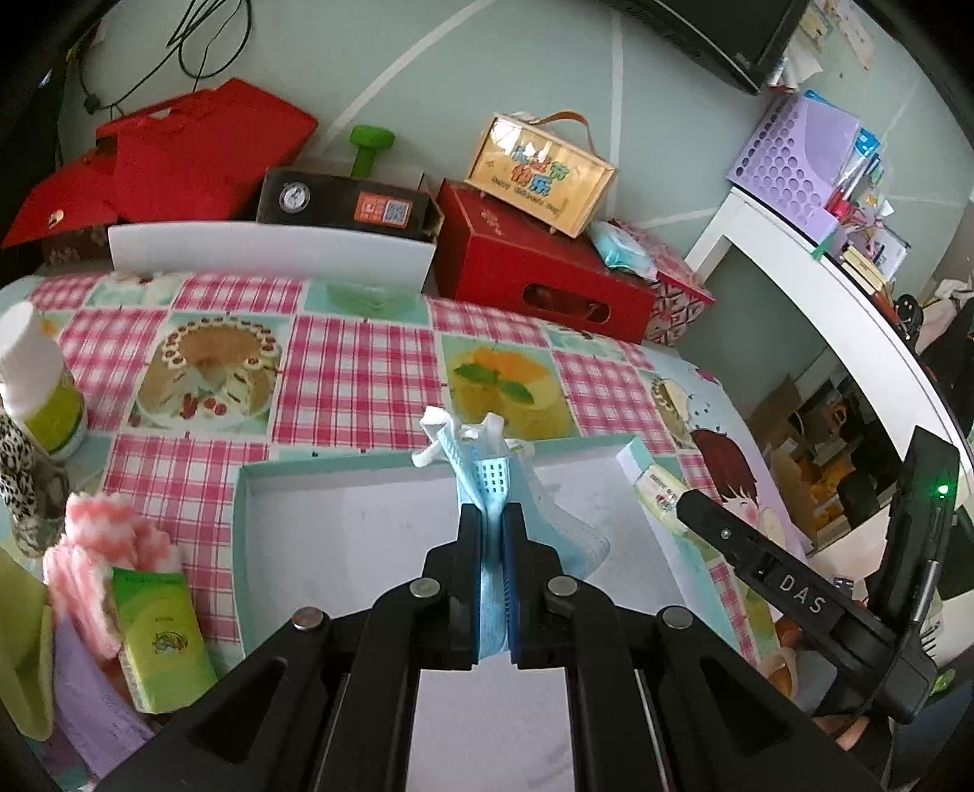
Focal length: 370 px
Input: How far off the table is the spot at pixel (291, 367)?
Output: about 0 mm
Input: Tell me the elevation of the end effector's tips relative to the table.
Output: about 94 mm
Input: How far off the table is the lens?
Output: about 210 mm
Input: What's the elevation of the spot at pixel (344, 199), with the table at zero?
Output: about 55 mm
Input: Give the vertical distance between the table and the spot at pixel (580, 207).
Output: about 88 mm
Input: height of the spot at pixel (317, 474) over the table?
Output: about 23 mm
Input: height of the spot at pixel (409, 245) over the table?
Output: about 22 mm
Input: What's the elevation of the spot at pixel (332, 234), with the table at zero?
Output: about 24 mm
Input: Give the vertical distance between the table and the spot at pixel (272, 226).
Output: about 26 mm
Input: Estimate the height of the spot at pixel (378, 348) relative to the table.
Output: about 0 mm
